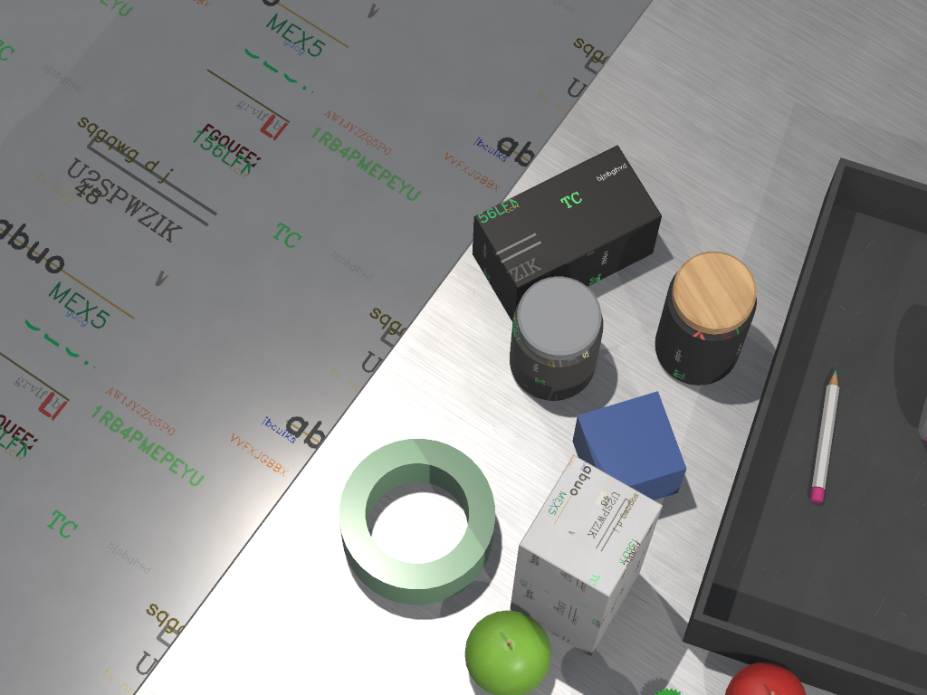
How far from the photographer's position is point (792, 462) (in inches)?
68.52

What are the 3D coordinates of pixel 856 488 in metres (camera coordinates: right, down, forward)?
(0.297, 0.106, 1.734)

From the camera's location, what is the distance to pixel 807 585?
5.604 feet

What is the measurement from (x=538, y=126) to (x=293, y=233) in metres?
0.299

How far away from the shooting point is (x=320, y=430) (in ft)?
7.978

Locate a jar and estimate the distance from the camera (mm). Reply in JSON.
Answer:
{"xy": [705, 318], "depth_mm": 1649}

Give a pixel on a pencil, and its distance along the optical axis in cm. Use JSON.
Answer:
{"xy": [825, 441], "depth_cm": 173.7}

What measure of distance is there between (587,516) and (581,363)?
0.181 metres

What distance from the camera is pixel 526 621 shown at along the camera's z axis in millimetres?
1649

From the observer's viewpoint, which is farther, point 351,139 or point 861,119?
point 351,139

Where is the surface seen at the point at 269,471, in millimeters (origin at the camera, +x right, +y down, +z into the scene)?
(-204, 130, 2416)

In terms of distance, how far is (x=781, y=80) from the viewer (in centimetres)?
185.4

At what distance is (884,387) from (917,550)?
13.0cm

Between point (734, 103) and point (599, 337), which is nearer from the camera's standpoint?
point (599, 337)

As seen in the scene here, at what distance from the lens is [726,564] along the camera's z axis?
67.43 inches

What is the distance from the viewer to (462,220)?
8.255 ft

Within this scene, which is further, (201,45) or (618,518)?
(201,45)

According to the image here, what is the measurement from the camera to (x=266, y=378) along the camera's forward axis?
2.451 metres

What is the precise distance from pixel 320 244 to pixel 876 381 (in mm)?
889
